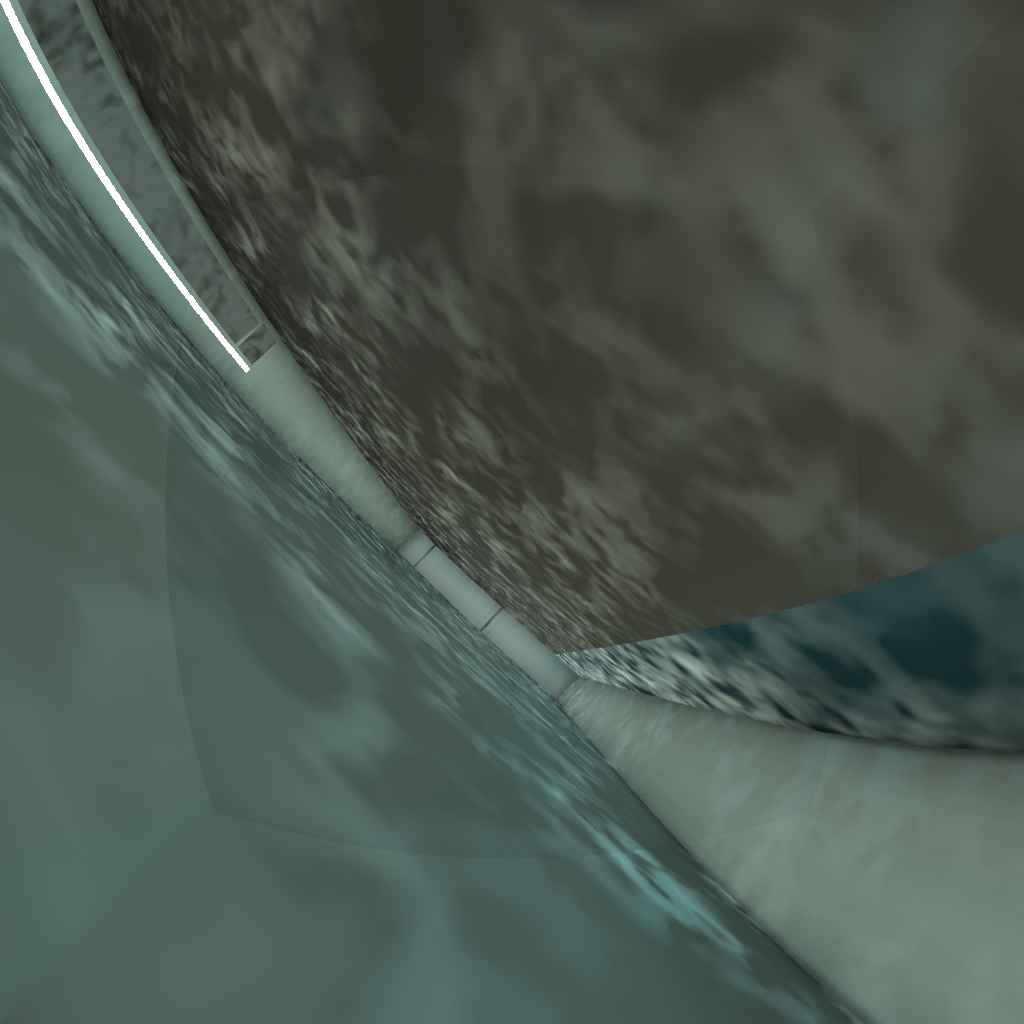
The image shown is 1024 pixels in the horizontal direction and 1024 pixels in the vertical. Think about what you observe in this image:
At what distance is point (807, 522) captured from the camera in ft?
0.318

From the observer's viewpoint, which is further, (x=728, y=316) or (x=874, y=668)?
(x=874, y=668)

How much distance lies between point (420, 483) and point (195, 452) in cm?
45.7

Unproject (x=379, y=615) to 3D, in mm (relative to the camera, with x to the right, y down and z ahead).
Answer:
(-55, 43, 173)

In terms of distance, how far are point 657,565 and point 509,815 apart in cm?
14.0

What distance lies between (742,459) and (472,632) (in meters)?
0.719

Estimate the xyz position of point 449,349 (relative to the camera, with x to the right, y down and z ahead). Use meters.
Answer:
(-0.027, -0.071, 0.181)

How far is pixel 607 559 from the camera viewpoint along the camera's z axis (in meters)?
0.243

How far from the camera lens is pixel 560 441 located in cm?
17.4

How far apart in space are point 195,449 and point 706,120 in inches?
6.01

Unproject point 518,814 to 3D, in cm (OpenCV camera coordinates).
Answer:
(0.1, 6.9, 8.4)

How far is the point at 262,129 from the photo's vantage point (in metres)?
0.121

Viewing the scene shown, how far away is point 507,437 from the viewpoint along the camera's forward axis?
21.3 centimetres

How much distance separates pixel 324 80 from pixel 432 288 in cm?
8.9

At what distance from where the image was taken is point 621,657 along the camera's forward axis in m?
0.462

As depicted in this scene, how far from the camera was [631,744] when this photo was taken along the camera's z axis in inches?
17.42

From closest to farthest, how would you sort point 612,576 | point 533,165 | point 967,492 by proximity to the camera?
point 967,492, point 533,165, point 612,576

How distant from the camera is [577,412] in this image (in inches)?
5.77

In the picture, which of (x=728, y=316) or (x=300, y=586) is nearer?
(x=728, y=316)

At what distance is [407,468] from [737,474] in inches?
19.22

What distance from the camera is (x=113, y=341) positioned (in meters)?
0.096

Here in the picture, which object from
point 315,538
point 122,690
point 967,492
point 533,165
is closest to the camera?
point 122,690

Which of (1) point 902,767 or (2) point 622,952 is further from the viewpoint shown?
(1) point 902,767
